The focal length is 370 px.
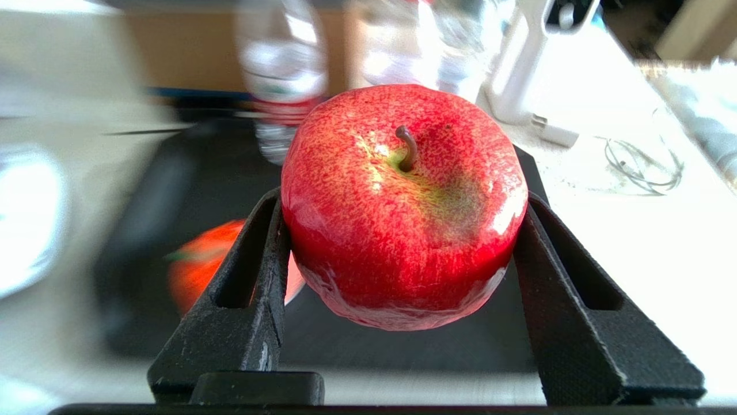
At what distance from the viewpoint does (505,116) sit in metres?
0.503

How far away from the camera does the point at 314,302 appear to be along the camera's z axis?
0.333 meters

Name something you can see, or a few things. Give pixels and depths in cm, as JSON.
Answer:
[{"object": "blurred orange pumpkin", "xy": [202, 265], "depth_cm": 31.1}, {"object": "black tray", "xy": [402, 340], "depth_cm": 31.2}]

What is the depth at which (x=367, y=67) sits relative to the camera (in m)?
0.435
